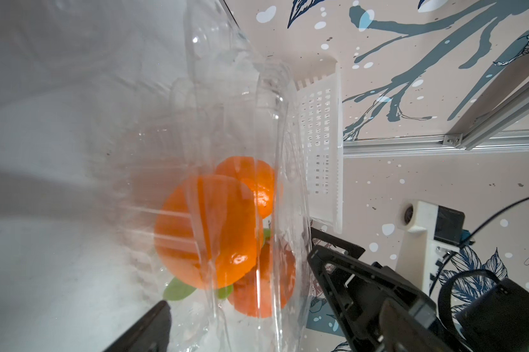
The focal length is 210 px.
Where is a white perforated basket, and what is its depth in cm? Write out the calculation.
Location: (319, 93)
Endpoints: (318, 79), (326, 224)
Span in the image = sqrt((326 - 318)**2 + (224 - 79)**2) = 145 px
True span ~ 22.9 cm
Distance = focal length * true span / span in the image = 210 * 22.9 / 145 = 33.2 cm
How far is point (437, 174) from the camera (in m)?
0.587
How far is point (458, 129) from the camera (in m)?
0.543
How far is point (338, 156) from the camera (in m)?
0.317
